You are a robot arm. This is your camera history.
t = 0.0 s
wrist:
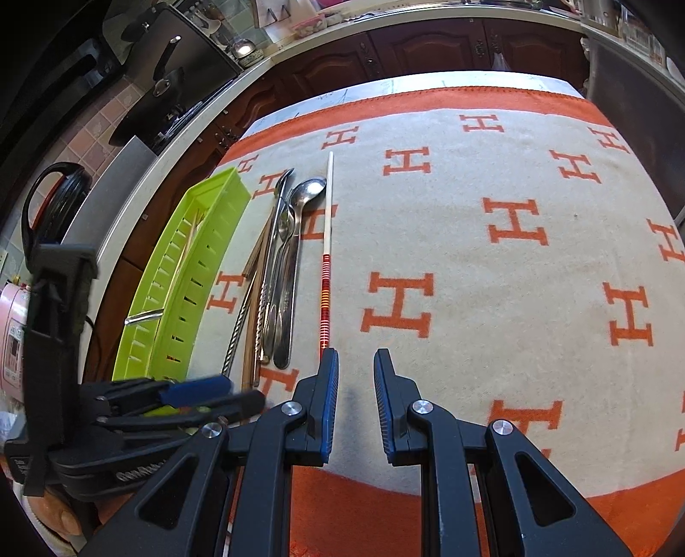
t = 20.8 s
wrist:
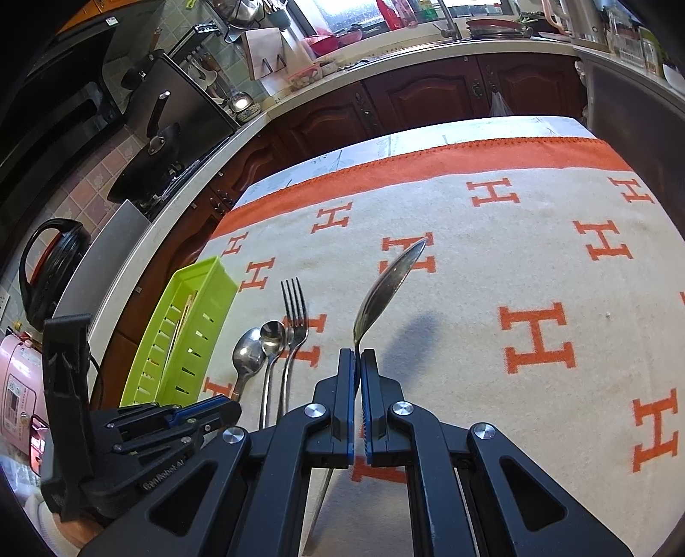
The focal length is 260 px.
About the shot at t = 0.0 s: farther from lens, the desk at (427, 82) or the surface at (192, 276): desk at (427, 82)
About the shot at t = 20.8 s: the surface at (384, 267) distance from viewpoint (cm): 21.8
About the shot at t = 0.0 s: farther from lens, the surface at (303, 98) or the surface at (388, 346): surface at (303, 98)
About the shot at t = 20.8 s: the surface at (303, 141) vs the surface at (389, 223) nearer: surface at (389, 223)
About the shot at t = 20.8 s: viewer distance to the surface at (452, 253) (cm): 19.7
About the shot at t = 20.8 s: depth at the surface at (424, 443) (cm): 6.3
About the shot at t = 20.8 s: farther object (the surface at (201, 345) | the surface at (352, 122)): surface at (352, 122)
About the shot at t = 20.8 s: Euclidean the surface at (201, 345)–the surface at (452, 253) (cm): 25.6
